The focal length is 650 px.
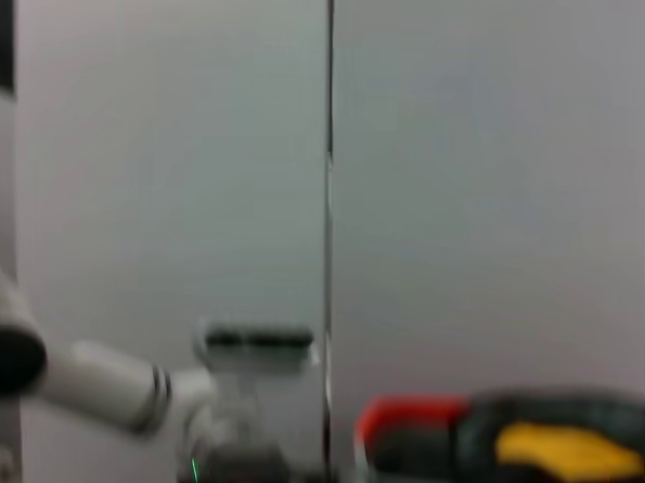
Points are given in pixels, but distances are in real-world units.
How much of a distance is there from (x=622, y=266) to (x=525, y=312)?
128 millimetres

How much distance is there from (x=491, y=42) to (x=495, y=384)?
16.07 inches

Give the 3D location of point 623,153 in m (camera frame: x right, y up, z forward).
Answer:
(0.356, 0.105, 0.774)

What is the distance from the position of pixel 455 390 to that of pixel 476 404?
0.273 ft

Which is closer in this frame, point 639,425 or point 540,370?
point 639,425

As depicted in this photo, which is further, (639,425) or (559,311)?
(559,311)

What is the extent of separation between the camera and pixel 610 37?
0.77 m

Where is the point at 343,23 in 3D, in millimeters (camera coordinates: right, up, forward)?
(25, 261, 786)

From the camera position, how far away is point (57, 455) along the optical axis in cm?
80.9

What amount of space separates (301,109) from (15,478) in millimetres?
2175

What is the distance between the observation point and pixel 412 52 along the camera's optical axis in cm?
78.0

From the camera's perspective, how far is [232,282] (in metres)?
0.79

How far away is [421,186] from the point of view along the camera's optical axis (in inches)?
30.91

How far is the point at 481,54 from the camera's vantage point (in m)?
0.78

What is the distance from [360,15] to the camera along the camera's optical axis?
2.570 ft

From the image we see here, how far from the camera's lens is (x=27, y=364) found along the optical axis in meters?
0.46

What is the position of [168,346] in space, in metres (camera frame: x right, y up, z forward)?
(-0.185, -0.126, 0.797)

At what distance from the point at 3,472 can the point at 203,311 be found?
205.4cm

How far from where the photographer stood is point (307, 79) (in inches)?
31.10

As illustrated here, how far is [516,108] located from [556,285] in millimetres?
216

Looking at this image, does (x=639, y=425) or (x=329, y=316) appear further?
(x=329, y=316)
